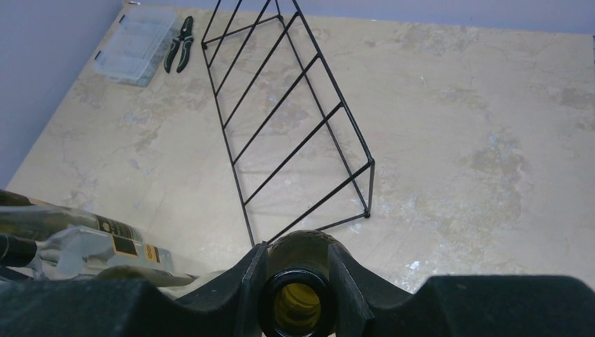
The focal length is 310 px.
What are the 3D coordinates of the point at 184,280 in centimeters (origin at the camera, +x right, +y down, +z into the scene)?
(-16.3, 14.9, 41.8)

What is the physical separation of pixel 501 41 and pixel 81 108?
3.059 feet

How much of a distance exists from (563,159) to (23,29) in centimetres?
109.5

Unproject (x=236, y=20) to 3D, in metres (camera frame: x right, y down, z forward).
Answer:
(-0.162, -0.373, 0.742)

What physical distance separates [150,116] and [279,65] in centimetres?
30.7

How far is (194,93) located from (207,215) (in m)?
0.29

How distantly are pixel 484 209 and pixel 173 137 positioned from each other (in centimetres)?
59.6

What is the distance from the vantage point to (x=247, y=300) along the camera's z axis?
7.3cm

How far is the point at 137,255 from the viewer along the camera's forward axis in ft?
1.47

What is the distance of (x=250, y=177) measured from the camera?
0.57 m

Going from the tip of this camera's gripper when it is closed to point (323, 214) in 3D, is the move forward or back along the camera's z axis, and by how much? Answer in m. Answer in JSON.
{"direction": "forward", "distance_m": 0.375}

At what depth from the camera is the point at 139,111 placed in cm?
68.4

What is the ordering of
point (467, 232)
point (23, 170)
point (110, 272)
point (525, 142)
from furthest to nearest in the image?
point (23, 170), point (525, 142), point (467, 232), point (110, 272)

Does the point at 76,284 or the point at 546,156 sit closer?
the point at 76,284

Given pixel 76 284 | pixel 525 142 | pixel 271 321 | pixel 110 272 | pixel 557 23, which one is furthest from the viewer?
pixel 557 23

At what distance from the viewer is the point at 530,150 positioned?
50.0 centimetres

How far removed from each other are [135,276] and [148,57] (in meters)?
0.55

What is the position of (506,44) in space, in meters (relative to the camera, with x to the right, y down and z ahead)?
(0.396, -0.248, 0.586)

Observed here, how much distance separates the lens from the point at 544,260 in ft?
1.44

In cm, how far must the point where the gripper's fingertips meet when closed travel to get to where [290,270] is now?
3.2

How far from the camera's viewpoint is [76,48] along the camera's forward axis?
2.529 ft

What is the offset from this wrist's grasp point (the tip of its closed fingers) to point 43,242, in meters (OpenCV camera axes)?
(-0.289, 0.043, 0.192)

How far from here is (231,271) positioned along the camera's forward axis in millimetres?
100

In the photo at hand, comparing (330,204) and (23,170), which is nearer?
(330,204)

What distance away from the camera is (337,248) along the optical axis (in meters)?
0.12

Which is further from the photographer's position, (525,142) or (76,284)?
(525,142)

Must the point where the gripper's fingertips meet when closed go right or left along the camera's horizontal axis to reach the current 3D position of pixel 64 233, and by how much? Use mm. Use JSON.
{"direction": "left", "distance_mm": 291}
